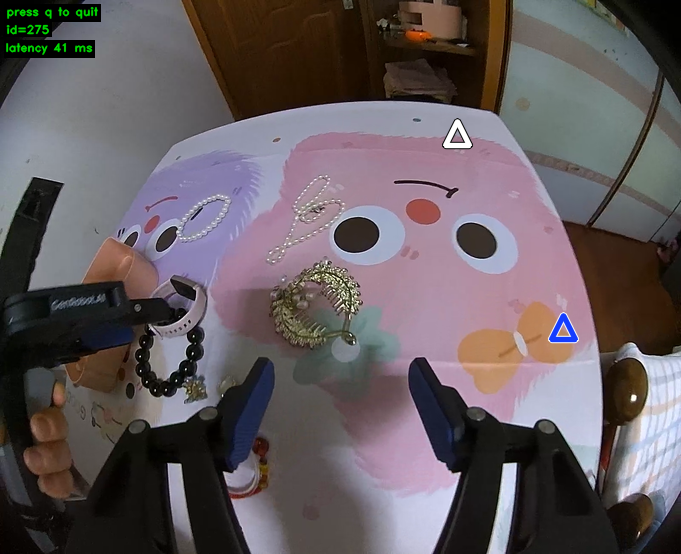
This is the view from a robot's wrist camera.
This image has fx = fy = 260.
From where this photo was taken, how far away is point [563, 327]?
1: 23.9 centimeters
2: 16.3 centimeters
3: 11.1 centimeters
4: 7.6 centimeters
2
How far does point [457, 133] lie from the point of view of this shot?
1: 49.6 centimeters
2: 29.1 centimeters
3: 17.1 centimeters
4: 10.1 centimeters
2
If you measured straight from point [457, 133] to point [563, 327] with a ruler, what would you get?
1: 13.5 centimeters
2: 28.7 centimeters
2
